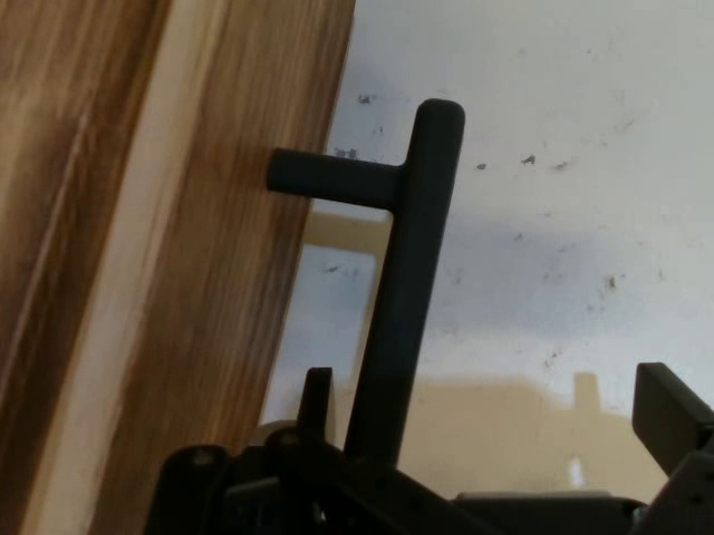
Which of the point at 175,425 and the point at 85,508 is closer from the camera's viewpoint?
the point at 85,508

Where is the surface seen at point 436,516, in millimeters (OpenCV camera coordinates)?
(12, 37, 99)

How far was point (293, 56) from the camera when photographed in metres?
0.213

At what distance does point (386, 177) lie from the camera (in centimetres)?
20.3

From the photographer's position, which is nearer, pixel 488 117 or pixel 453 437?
pixel 453 437

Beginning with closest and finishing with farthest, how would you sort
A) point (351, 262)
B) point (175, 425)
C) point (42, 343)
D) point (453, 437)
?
point (42, 343) → point (175, 425) → point (453, 437) → point (351, 262)

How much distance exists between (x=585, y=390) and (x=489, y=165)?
9.3 centimetres

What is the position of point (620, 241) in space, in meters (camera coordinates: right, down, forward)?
(0.098, -0.009, 0.252)

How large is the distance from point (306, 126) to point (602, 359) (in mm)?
135

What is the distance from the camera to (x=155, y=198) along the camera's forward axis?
0.150 m

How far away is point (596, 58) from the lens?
269 millimetres

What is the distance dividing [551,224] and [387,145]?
2.87 inches

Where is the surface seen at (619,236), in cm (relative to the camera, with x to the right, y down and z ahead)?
(9.7, -1.1, 25.2)

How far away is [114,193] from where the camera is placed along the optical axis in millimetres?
145

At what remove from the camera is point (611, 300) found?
0.813ft

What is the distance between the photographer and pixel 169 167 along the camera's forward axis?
0.498 feet

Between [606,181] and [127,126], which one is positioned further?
[606,181]

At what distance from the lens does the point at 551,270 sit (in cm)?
25.4

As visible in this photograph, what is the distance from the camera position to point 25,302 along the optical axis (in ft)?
0.442

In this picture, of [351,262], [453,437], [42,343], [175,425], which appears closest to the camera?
[42,343]

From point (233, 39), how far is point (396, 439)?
0.113m

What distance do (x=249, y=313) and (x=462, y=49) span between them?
0.145 metres

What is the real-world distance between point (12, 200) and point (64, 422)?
0.047m
